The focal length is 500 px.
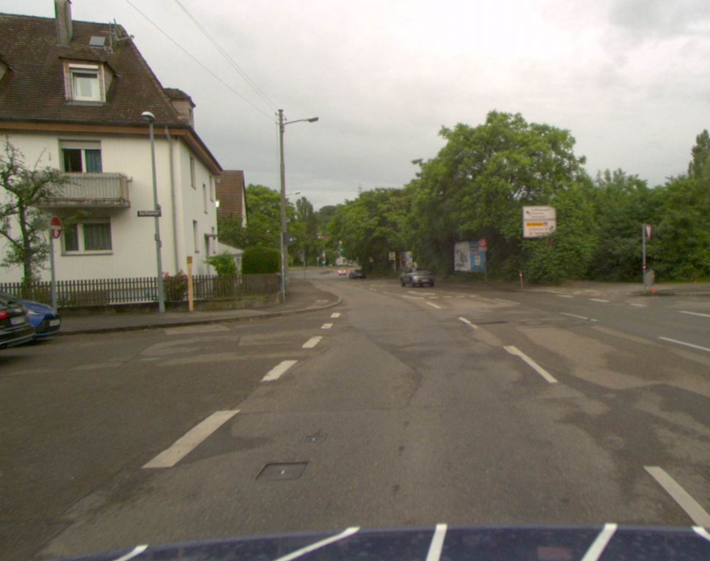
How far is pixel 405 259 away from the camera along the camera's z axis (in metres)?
66.4

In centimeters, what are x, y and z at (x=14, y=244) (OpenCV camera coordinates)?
(-1025, -113, 1774)

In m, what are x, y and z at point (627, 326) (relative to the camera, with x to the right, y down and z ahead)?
(6.94, 1.18, 11.66)

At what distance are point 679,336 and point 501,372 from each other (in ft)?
17.0

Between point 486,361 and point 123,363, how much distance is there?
6.66 m

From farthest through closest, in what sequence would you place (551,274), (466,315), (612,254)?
(612,254), (551,274), (466,315)

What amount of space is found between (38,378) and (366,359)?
526 centimetres

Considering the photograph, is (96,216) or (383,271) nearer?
(96,216)

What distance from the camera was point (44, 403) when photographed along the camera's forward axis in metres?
7.43

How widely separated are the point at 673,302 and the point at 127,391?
18.0m

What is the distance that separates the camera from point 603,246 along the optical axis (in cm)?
3344

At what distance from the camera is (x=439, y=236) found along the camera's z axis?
44794mm

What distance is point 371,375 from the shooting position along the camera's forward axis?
7906 millimetres

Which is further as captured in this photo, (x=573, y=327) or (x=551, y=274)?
(x=551, y=274)

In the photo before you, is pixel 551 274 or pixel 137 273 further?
pixel 551 274

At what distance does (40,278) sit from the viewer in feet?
67.2

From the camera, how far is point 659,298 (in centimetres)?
1897

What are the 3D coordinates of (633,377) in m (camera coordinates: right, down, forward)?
(3.95, 1.37, 6.49)

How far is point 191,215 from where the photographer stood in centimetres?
2265

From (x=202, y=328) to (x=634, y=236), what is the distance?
101 feet

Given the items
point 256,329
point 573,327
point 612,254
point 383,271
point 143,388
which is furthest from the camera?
point 383,271

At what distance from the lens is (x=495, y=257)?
33.3m

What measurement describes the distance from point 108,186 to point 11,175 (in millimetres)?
3401
